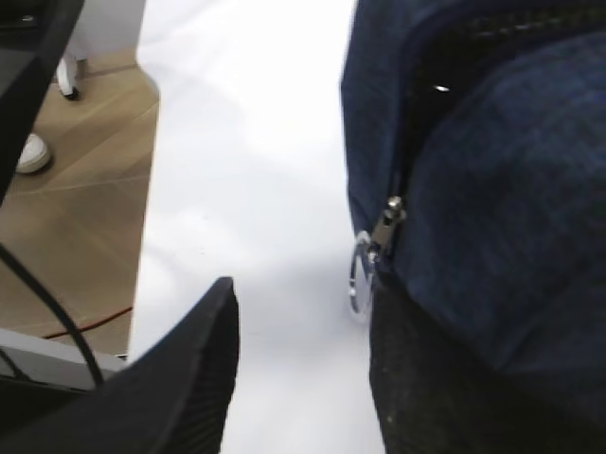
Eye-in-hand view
(1) Find the real distance, not the image one, between the point at <195, 333> and the point at <178, 350>.
Solution: My estimate is 0.6 cm.
(2) quick check: the point at <313, 82> or the point at <371, 410> closer to cam?
Solution: The point at <371, 410> is closest.
(3) If I drew a straight line from the point at <313, 82> to the point at <136, 387>, how long would it be?
Solution: Looks like 31.4 cm.
